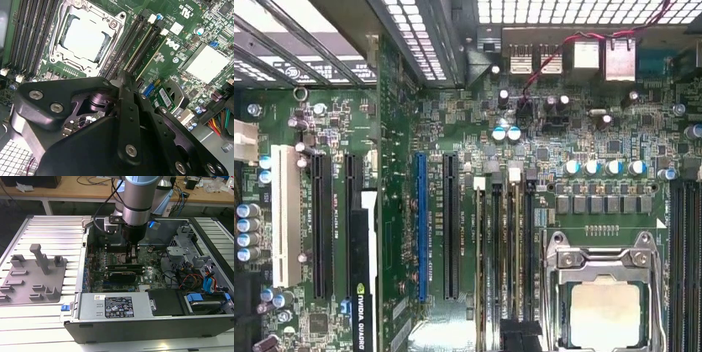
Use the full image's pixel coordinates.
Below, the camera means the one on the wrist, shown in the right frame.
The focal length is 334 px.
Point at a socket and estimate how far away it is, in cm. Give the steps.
Location: (604, 304)
Edges: (548, 300), (660, 300)
Size in pixels = 660 - 548 = 112 px
Actual size ≈ 7.1 cm
Depth = focal length · actual size / size in pixels = 334 · 7.1 / 112 = 21.2 cm
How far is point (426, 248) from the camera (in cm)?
21.1
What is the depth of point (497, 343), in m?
0.208
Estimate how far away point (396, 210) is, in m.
0.160
